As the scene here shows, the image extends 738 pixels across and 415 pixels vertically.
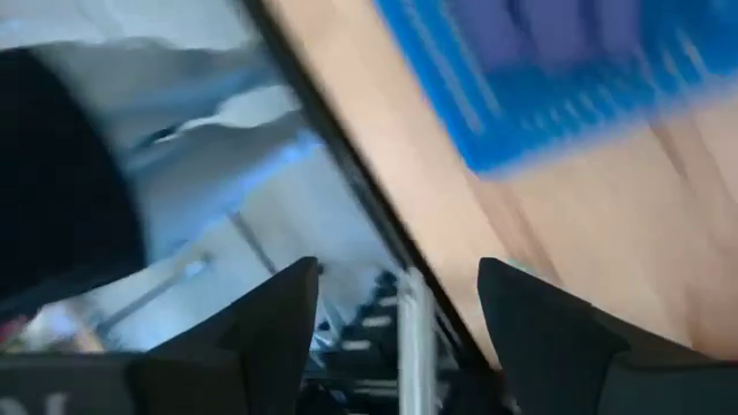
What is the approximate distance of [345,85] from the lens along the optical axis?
0.273 m

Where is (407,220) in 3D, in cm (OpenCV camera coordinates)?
(3.1, 1.3, 29.3)

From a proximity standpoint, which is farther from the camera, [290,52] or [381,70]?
[290,52]

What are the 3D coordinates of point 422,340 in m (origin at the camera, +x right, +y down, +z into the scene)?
(0.043, 0.106, 0.292)

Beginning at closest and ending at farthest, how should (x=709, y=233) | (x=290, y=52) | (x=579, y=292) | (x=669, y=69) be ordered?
(x=669, y=69) < (x=709, y=233) < (x=579, y=292) < (x=290, y=52)

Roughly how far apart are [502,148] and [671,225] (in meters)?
0.101

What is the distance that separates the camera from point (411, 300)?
0.305m

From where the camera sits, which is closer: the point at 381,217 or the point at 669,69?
the point at 669,69

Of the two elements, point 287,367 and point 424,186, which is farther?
point 424,186

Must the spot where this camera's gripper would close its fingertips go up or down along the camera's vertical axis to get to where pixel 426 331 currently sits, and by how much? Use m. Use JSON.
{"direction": "down", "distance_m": 0.082}

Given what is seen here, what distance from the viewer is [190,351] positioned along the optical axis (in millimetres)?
55

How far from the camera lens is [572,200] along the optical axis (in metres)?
0.216

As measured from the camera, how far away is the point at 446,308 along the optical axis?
304 mm

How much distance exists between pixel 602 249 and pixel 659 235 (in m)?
0.029

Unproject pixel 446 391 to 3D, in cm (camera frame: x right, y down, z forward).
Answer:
(6.7, 15.8, 31.5)

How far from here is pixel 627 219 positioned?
203 mm

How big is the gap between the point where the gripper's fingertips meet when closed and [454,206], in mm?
164

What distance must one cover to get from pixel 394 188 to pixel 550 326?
22.0cm

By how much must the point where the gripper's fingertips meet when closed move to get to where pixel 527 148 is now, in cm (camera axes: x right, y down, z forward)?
(6.6, -4.5, 6.8)

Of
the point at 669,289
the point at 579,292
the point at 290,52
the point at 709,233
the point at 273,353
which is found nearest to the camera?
the point at 273,353

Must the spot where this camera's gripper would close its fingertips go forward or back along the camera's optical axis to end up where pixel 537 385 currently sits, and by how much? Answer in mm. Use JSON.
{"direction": "back", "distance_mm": 34}

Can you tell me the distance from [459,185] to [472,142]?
8.2 cm

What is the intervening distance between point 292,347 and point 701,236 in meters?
0.215

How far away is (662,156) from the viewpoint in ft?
0.596

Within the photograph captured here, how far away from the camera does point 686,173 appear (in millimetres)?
179

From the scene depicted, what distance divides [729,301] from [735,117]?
3.79 inches

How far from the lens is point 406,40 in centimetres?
17.3
